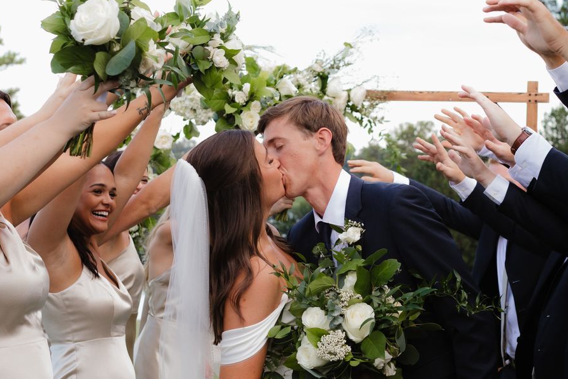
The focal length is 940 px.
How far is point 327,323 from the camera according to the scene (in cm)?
393

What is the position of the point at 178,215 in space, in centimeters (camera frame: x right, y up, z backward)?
(-48, -12, -439)

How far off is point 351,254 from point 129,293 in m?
2.38

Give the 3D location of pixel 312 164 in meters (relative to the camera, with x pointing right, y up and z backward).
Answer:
(0.14, 0.12, -4.55)

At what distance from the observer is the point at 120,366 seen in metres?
5.16

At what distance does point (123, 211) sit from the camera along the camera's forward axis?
6.28 m

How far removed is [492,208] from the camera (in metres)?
4.89

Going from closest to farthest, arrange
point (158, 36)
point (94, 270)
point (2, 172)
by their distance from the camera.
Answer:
1. point (2, 172)
2. point (158, 36)
3. point (94, 270)

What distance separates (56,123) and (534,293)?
9.90ft

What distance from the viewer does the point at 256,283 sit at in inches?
162

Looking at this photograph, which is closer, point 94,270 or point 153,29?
point 153,29

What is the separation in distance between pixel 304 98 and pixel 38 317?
5.41 ft

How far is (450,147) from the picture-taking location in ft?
15.2

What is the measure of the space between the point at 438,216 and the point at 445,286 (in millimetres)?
480

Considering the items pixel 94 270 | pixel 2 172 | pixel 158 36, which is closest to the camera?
pixel 2 172

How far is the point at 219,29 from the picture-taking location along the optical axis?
400cm

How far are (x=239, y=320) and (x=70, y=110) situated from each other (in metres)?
1.44

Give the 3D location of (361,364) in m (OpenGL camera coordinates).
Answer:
(0.33, -0.73, -3.93)

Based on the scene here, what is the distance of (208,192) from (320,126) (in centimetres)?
65

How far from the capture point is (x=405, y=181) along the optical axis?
5608mm

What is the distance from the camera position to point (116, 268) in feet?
22.0

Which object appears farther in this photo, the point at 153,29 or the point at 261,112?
the point at 261,112

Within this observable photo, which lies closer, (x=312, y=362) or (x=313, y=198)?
(x=312, y=362)
